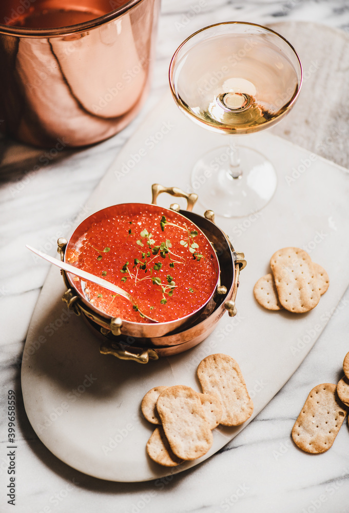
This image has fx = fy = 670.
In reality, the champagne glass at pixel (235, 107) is 8.6 centimeters wide.
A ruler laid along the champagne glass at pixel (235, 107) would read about 15.1 centimeters.
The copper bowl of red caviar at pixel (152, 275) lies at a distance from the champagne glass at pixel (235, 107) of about 14.5 centimeters.
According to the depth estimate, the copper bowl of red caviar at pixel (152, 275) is 48.5 centimeters from the camera.
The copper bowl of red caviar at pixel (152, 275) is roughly 12.8 centimeters across.
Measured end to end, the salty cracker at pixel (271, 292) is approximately 6.1 centimeters.
